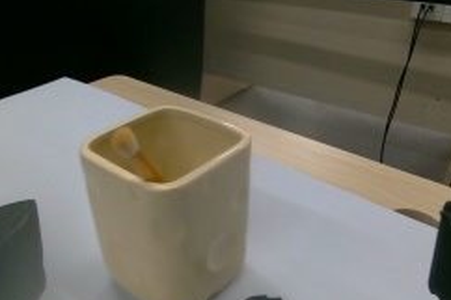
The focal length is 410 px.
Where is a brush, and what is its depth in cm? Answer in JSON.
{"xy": [123, 136], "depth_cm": 17.9}
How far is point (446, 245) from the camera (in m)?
0.083
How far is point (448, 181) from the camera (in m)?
1.380
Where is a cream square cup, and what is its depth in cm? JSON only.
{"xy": [170, 222], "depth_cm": 21.4}
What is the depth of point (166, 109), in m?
0.276
